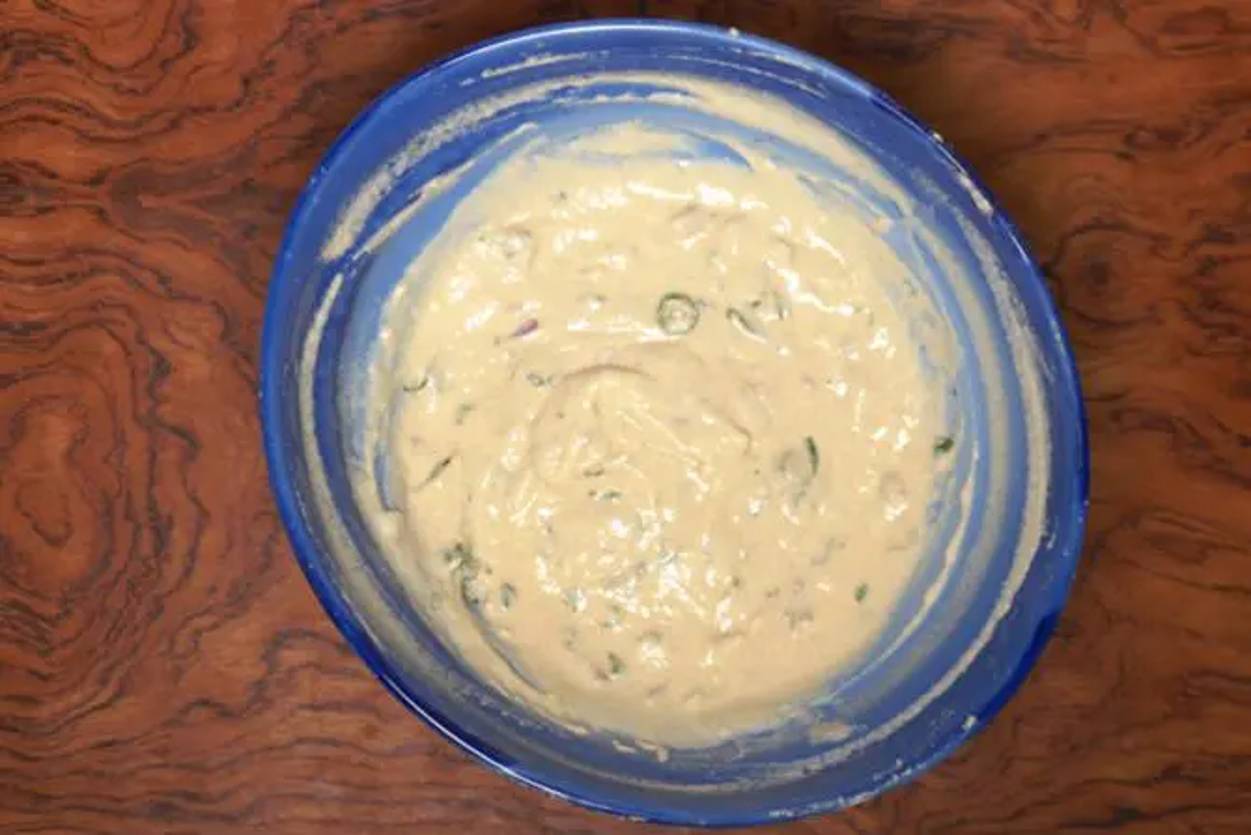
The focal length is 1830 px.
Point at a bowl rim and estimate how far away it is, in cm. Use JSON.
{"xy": [342, 606], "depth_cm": 53.8}
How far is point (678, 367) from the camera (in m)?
0.575
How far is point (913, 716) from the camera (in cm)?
56.0
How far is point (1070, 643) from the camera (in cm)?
57.9
